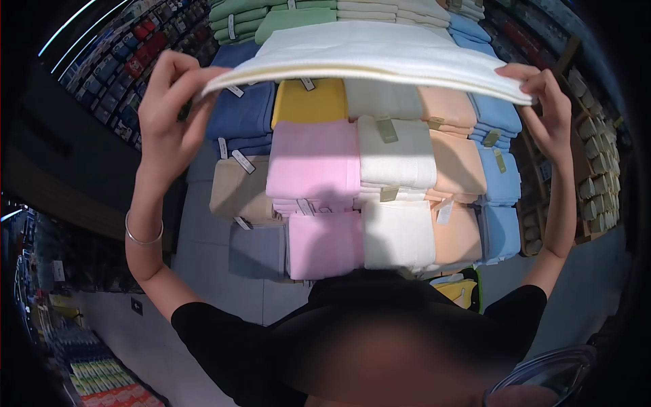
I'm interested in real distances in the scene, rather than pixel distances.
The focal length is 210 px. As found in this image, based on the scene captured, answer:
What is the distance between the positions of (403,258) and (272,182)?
34.9 cm

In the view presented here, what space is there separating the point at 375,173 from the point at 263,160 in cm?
30.8

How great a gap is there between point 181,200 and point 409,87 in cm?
209.8

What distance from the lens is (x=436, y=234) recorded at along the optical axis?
1.663 feet

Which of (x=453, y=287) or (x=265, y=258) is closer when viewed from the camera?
(x=265, y=258)

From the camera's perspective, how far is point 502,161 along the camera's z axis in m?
0.472

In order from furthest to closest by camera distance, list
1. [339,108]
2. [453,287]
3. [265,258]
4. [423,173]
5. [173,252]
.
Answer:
1. [173,252]
2. [453,287]
3. [265,258]
4. [339,108]
5. [423,173]

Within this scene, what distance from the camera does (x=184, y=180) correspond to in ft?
5.812

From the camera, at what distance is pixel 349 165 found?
431mm

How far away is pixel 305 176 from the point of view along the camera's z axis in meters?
0.437

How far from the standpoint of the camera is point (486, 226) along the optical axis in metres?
0.488

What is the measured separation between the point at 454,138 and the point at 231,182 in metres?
0.651

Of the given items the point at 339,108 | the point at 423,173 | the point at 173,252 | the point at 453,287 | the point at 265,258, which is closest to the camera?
the point at 423,173

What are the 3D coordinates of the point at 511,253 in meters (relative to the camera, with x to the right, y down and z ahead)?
(0.621, 0.166, 0.455)

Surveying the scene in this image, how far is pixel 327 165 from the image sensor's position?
17.13 inches

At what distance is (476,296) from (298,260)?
114.6 centimetres

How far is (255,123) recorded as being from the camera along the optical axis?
1.586 feet

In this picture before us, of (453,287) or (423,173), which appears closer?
(423,173)

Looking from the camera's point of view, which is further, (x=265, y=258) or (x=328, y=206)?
(x=265, y=258)

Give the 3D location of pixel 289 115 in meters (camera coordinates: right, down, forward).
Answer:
(-0.083, -0.226, 0.498)

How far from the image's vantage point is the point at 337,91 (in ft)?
1.672

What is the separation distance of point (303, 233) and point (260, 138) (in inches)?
11.00

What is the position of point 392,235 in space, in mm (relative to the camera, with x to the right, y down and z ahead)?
(169, 77, 477)
